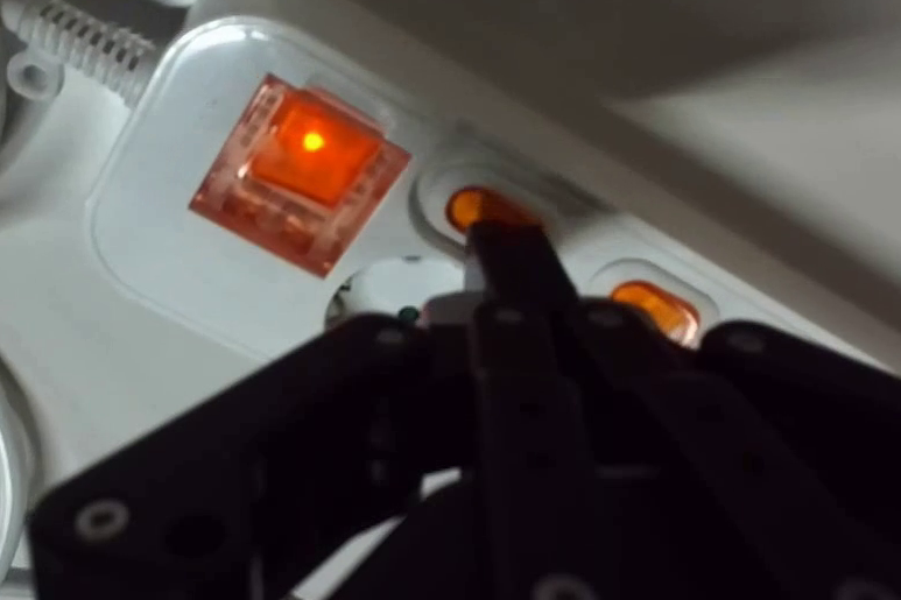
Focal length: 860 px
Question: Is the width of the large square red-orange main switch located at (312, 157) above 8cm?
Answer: No

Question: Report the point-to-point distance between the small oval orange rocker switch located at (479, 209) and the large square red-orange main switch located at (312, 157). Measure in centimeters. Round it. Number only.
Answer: 4

